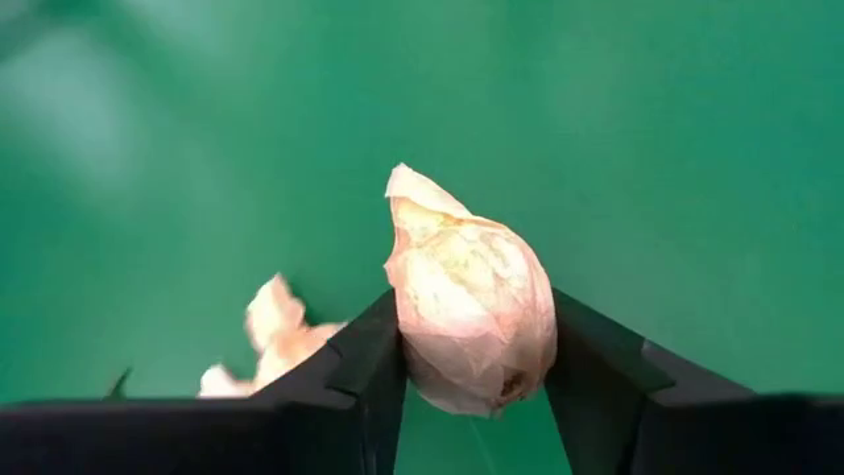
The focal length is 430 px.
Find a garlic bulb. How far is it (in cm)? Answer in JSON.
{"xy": [471, 306], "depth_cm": 8.6}
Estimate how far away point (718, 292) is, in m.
0.142
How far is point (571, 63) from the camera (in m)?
0.175
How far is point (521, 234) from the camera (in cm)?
16.2
